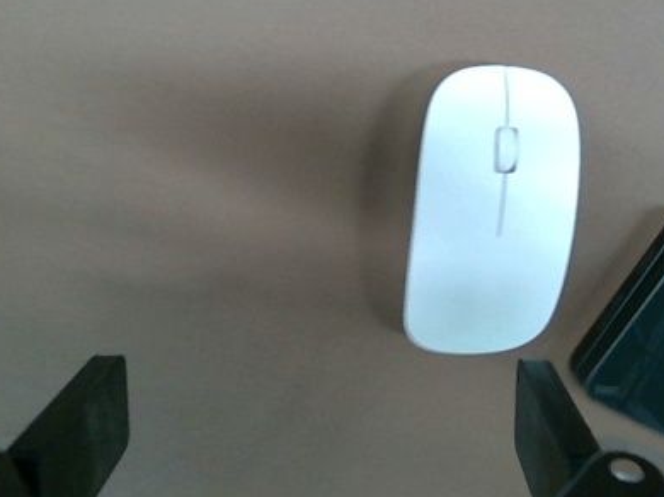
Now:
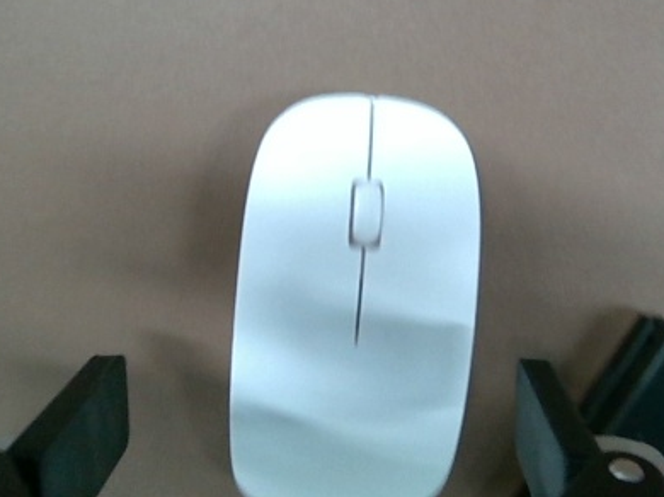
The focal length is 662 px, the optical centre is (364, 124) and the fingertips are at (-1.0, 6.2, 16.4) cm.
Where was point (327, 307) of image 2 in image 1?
[478, 214]
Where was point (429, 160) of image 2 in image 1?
[546, 112]
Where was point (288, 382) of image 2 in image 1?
[450, 265]
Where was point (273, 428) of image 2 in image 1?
[439, 297]
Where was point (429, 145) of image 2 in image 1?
[546, 101]
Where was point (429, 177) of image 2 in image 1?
[546, 123]
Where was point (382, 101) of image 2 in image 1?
[512, 70]
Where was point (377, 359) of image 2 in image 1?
[511, 247]
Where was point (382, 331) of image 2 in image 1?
[515, 228]
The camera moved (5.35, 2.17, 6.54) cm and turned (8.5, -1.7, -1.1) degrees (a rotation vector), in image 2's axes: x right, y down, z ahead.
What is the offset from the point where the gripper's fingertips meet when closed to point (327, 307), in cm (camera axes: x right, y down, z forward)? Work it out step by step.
Same point in image 1: (478, 214)
Lens distortion: small
Without the rotation = (478, 214) rotated by (-8.5, 1.7, 1.1) degrees = (500, 320)
Shift in x = 500 - 327 = 173 px
Pixels from centre = 500 - 364 = 136 px
Depth = (focal length · move right - pixels from centre · move ahead) / shift = (662 · 5.35 - 136 · 6.54) / 173 = (3541.7 - 889.44) / 173 = 2652.26 / 173 = 15.3 cm
Right of the camera = (x - centre x) · depth / focal length = (327 - 364) · 15.3 / 662 = -0.9 cm
Down from the camera = (y - centre y) · depth / focal length = (307 - 124) · 15.3 / 662 = 4.2 cm
From the fingertips = (right, down, depth) - fingertips = (-0.9, 4.2, 15.3) - (-1.0, 6.2, 16.4) = (0.1, -2.0, -1.1) cm
Is that point where the fingertips would close? no
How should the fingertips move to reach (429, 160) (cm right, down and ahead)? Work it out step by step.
Same point in image 1: (546, 112)
Lens distortion: small
Without the rotation = (546, 112) rotated by (-8.5, 1.7, 1.1) degrees = (568, 215)
Shift in x = 568 - 429 = 139 px
Pixels from centre = 568 - 364 = 204 px
Depth = (focal length · move right - pixels from centre · move ahead) / shift = (662 · 5.35 - 204 · 6.54) / 139 = (3541.7 - 1334.16) / 139 = 2207.54 / 139 = 15.9 cm
Right of the camera = (x - centre x) · depth / focal length = (429 - 364) · 15.9 / 662 = 1.6 cm
Down from the camera = (y - centre y) · depth / focal length = (160 - 124) · 15.9 / 662 = 0.9 cm
From the fingertips = (right, down, depth) - fingertips = (1.6, 0.9, 15.9) - (-1.0, 6.2, 16.4) = (2.6, -5.3, -0.5) cm
Is that point where the fingertips would close? no
